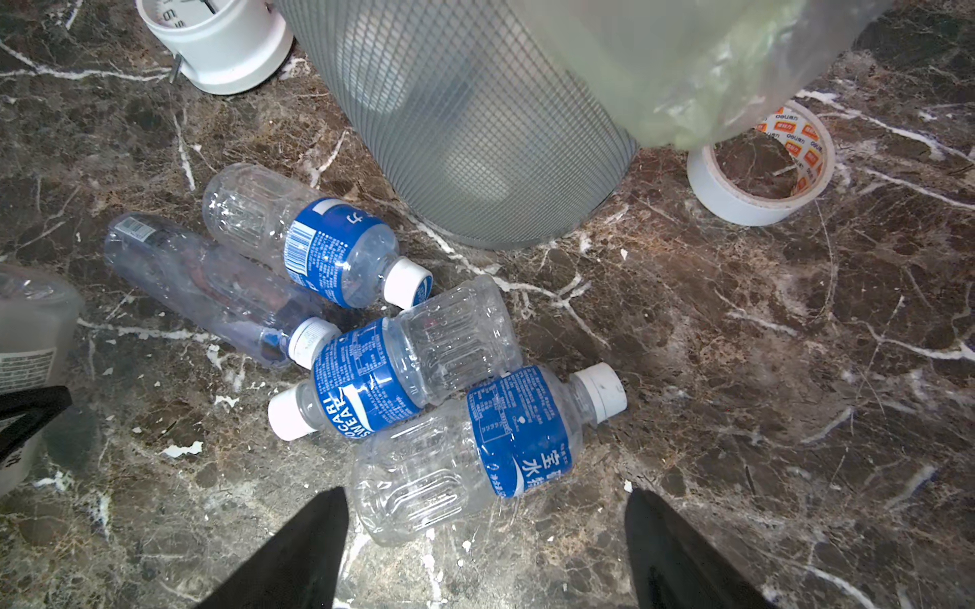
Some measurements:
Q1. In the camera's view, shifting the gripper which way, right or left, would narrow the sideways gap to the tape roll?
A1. right

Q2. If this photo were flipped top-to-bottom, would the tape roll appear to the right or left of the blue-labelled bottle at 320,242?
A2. right

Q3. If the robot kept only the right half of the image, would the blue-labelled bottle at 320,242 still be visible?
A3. no

